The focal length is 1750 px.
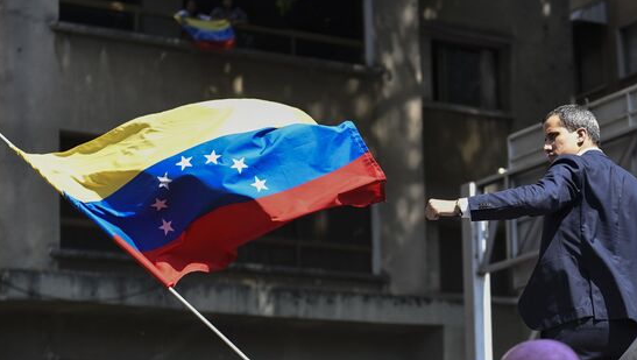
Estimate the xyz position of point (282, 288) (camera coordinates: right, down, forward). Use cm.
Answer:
(-46, 138, 2238)

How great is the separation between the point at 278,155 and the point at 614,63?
665 inches

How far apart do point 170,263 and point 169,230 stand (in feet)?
0.77

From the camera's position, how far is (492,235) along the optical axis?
750 inches

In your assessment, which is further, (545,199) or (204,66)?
(204,66)

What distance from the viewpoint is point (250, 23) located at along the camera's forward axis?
23.6 m

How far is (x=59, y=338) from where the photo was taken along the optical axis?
2186 centimetres

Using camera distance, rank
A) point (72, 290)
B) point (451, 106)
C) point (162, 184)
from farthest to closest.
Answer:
point (451, 106) > point (72, 290) > point (162, 184)

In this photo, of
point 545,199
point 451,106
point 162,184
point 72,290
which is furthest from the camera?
point 451,106

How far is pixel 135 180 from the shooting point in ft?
34.9

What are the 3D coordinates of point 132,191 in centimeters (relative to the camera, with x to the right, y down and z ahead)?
(-113, 7, 1063)

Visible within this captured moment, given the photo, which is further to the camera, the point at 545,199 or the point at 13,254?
the point at 13,254

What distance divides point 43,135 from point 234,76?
287 centimetres

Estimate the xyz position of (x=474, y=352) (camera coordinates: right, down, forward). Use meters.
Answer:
(1.62, 1.79, 18.17)

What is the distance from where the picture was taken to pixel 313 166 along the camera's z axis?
424 inches

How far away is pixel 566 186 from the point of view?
7273 millimetres

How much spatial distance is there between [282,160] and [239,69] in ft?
40.7

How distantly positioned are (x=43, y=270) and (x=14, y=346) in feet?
3.97

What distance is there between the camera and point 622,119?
1805 centimetres

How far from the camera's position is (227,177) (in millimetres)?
10721

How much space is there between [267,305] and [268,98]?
281 cm

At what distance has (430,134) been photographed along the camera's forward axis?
83.1 ft
